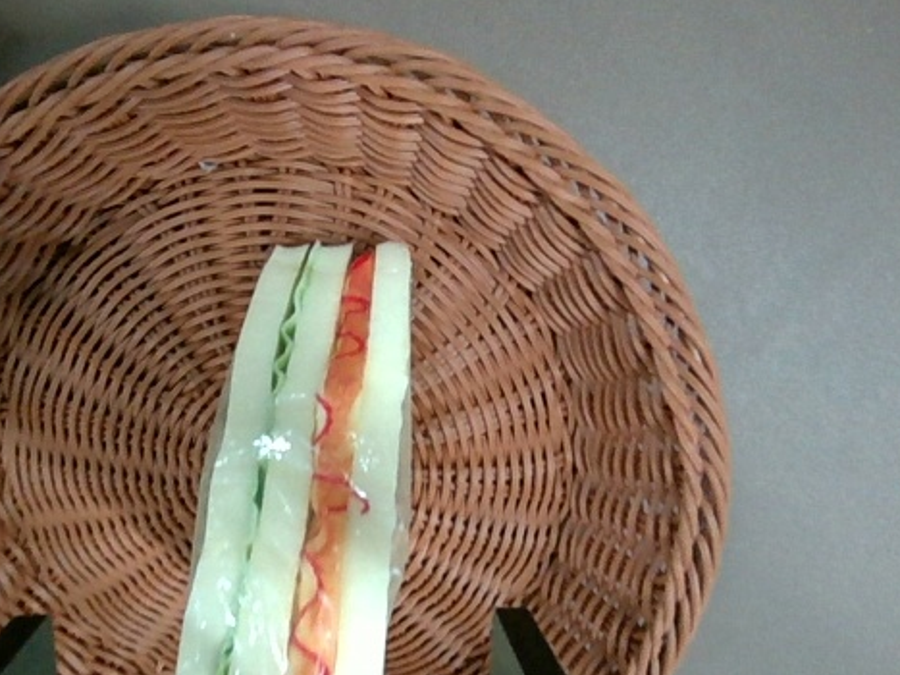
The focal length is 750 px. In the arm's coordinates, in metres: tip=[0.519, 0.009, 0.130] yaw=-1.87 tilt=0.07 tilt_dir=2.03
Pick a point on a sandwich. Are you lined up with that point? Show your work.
Sandwich: pixel (303, 521)
Spot straight below the gripper: (330, 568)
Error right in the picture ~ -0.007 m
Error up in the picture ~ 0.009 m
Picture right, in the arm's axes = (cos(yaw), sin(yaw)) = (cos(-1.87), sin(-1.87)) = (-0.295, -0.956)
Picture up, in the arm's axes = (-sin(yaw), cos(yaw)) = (0.956, -0.295)
Move = error right * picture right + error up * picture up = -0.007 * (-0.295, -0.956) + 0.009 * (0.956, -0.295) = (0.011, 0.004) m
New position = tip + move = (0.519, 0.009) + (0.011, 0.004) = (0.530, 0.013) m
Length of the move = sqrt(0.011**2 + 0.004**2) = 0.012 m
Lined up (within 0.02 m)? 0.012 < 0.02, so yes
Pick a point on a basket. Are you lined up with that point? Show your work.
Basket: pixel (563, 348)
Spot straight below the gripper: (330, 568)
Error right in the picture ~ 0.074 m
Error up in the picture ~ 0.039 m
Picture right, in the arm's axes = (cos(yaw), sin(yaw)) = (cos(-1.87), sin(-1.87)) = (-0.295, -0.956)
Picture up, in the arm's axes = (-sin(yaw), cos(yaw)) = (0.956, -0.295)
Move = error right * picture right + error up * picture up = 0.074 * (-0.295, -0.956) + 0.039 * (0.956, -0.295) = (0.015, -0.082) m
New position = tip + move = (0.519, 0.009) + (0.015, -0.082) = (0.534, -0.073) m
Length of the move = sqrt(0.015**2 + (-0.082)**2) = 0.083 m
Lined up (within 0.02 m)? 0.083 >= 0.02, so no
